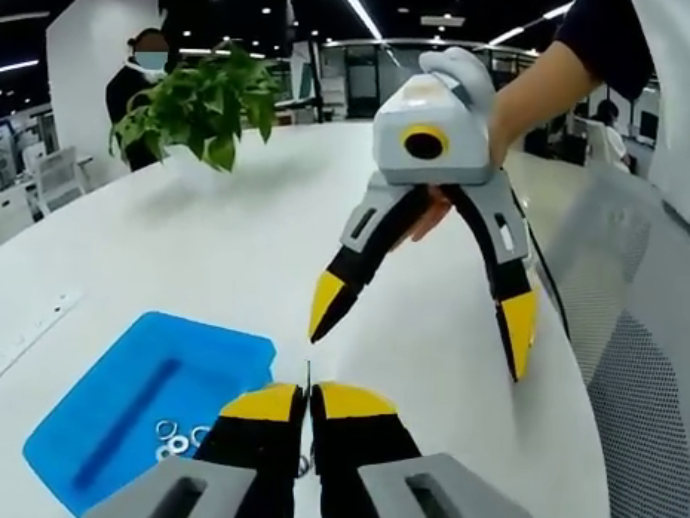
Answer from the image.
Which is the more faraway one, the spot at pixel 181,241 or the spot at pixel 410,385?

the spot at pixel 181,241

Which of the spot at pixel 98,388 or the spot at pixel 497,402 is the shorter distance from the camera?

the spot at pixel 98,388

Okay, the spot at pixel 88,120 versus the spot at pixel 272,116: which one's closer to the camera?

the spot at pixel 272,116

Range to the spot at pixel 301,106 in centimetres?

187.1 cm

I want to know how far the spot at pixel 181,241 is from the spot at pixel 497,402. Measure in centimetres.

47.3 cm

